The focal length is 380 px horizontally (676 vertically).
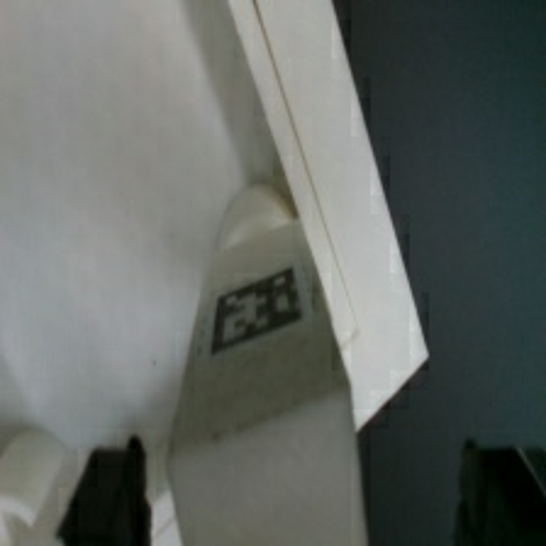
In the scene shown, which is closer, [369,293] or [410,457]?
[369,293]

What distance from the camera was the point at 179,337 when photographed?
0.533ft

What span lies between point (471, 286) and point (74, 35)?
17.1 centimetres

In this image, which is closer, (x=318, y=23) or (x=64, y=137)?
(x=318, y=23)

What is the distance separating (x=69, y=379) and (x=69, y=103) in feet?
0.210

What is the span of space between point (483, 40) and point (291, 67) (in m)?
0.085

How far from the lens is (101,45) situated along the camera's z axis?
140 mm

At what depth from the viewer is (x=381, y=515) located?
191 millimetres

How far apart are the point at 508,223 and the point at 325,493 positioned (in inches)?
5.55

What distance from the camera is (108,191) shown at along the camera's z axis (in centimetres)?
14.9

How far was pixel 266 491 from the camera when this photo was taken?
0.221 ft

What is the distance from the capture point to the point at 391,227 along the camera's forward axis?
13.5cm

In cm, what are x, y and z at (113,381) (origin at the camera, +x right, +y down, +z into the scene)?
(-6.9, 2.7, 16.4)

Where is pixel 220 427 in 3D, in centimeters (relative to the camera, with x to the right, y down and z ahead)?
(-1.0, 1.6, 6.7)

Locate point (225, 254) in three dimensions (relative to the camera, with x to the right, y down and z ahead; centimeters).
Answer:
(-1.7, -0.3, 12.7)

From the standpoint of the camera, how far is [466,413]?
18.5cm

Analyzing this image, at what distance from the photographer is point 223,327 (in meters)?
0.092

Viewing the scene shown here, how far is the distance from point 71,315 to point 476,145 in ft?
0.562

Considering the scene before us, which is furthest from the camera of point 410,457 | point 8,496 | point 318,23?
point 410,457

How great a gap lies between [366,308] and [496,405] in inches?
3.59

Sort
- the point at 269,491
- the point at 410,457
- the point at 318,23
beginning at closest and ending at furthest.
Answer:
1. the point at 269,491
2. the point at 318,23
3. the point at 410,457

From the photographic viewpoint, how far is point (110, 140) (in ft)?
0.479

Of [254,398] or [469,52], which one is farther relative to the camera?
[469,52]
